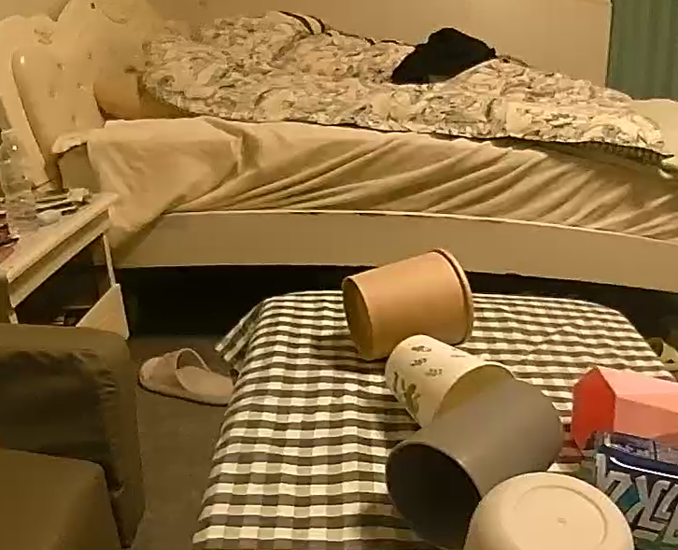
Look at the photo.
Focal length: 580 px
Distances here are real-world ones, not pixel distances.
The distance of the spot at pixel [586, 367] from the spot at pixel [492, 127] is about 94.6 cm.
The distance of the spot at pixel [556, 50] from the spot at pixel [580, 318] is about 243.7 cm.
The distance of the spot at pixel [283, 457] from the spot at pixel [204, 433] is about 84.3 cm.
